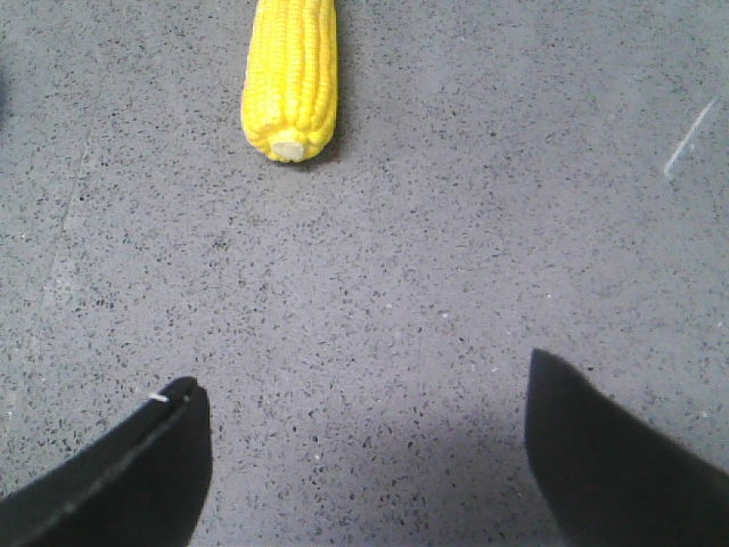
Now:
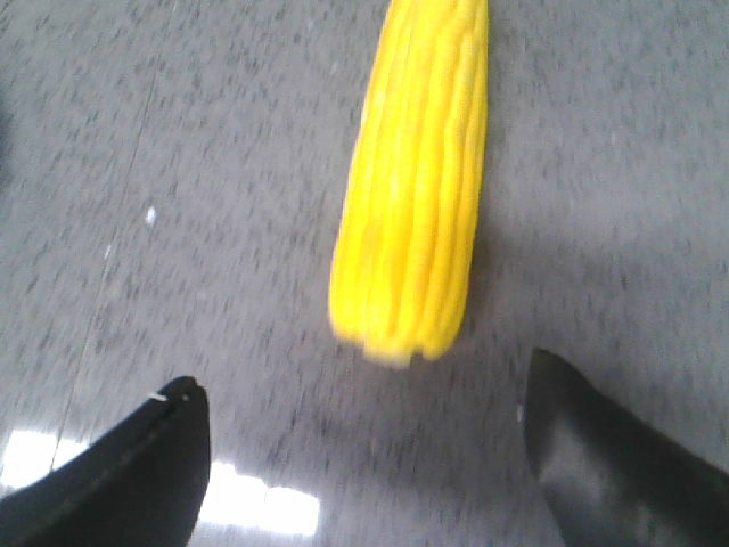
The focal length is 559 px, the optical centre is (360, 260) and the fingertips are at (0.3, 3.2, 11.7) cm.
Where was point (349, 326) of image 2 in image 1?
[254, 127]
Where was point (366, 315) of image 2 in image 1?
[263, 110]
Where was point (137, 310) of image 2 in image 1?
[108, 174]
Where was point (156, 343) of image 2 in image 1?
[125, 188]
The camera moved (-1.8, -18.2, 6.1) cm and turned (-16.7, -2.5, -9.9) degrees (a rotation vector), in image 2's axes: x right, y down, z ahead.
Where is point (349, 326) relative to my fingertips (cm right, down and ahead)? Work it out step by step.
Match in image 1: (254, 127)
Lens distortion: small
With the camera's turn undone = (254, 127) rotated by (16.7, 2.5, 9.9) degrees = (310, -78)
Shift in y = -78 − 326 = -404 px
Pixels from centre = -78 − 260 = -338 px
Depth = (focal length × move down − pixels from centre × move ahead) / shift = (559 × (-18.2) − (-338) × 6.1) / (-404) = (-10173.8 − (-2061.8)) / (-404) = -8112 / (-404) = 20.1 cm
Right of the camera = (x − centre x) × depth / focal length = (349 − 360) × 20.1 / 559 = -0.4 cm
Down from the camera = (y − centre y) × depth / focal length = (326 − 260) × 20.1 / 559 = 2.4 cm
From the fingertips = (right, down, depth) − fingertips = (-0.4, 2.4, 20.1) − (0.3, 3.2, 11.7) = (-0.7, -0.8, 8.4) cm
Between the fingers? no
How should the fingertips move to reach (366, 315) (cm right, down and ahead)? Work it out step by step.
Match in image 1: (263, 110)
Lens distortion: small
With the camera's turn undone = (263, 110) rotated by (16.7, 2.5, 9.9) degrees = (322, -98)
Shift in y = -98 − 315 = -413 px
Pixels from centre = -98 − 260 = -358 px
Depth = (focal length × move down − pixels from centre × move ahead) / shift = (559 × (-18.2) − (-358) × 6.1) / (-413) = (-10173.8 − (-2183.8)) / (-413) = -7990 / (-413) = 19.3 cm
Right of the camera = (x − centre x) × depth / focal length = (366 − 360) × 19.3 / 559 = 0.2 cm
Down from the camera = (y − centre y) × depth / focal length = (315 − 260) × 19.3 / 559 = 1.9 cm
From the fingertips = (right, down, depth) − fingertips = (0.2, 1.9, 19.3) − (0.3, 3.2, 11.7) = (-0.1, -1.3, 7.6) cm
Between the fingers? no
